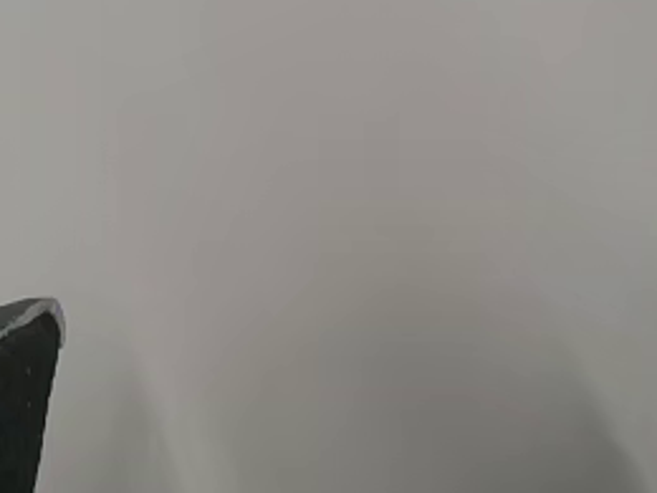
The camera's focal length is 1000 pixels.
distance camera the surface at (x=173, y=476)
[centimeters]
It's 12.0 centimeters away.
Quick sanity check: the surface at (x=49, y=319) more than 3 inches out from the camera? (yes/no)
yes
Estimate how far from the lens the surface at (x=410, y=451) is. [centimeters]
The camera is 12.2 centimeters from the surface at (x=410, y=451).
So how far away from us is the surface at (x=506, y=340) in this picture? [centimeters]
The depth is 12.8 centimeters.
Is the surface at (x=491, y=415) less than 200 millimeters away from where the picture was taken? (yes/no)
yes
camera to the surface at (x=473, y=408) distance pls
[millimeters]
Approximately 124 millimeters.
